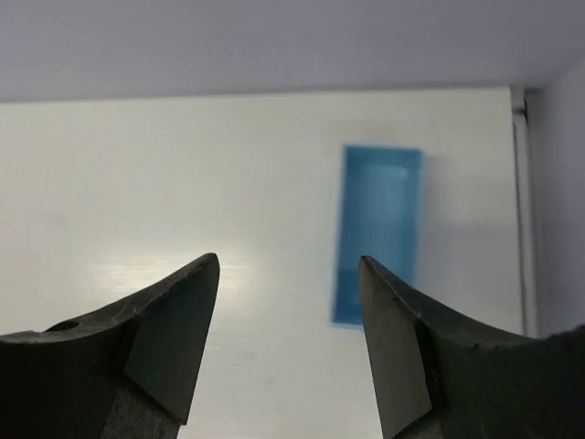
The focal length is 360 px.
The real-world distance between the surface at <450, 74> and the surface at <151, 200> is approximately 0.365 meters.
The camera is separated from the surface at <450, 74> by 0.389 meters.
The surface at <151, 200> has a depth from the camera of 0.416 meters.
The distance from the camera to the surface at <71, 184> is 0.424 meters.
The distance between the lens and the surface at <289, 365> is 0.388 meters.
